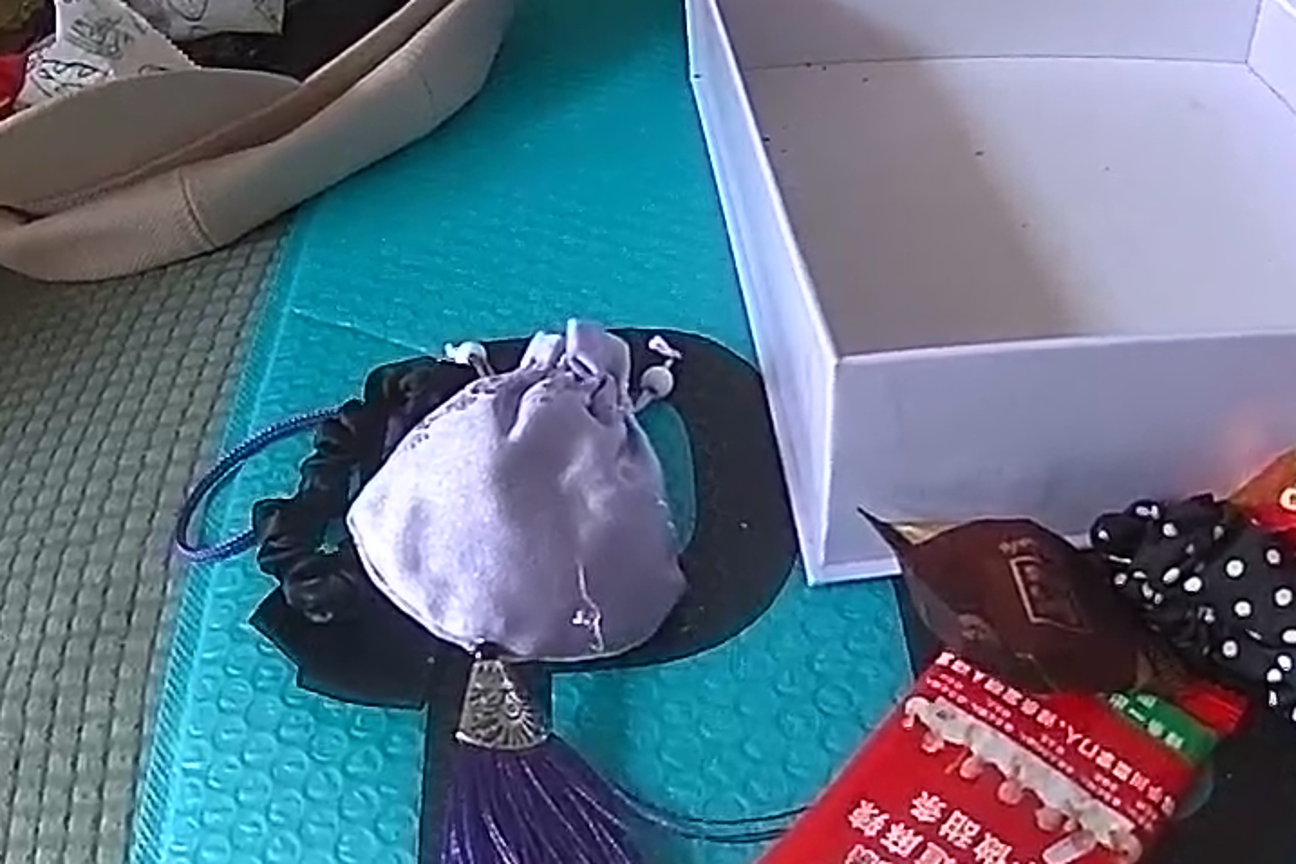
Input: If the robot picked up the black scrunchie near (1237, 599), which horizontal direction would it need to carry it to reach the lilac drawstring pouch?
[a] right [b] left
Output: [b]
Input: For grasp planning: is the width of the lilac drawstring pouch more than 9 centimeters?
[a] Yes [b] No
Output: [b]
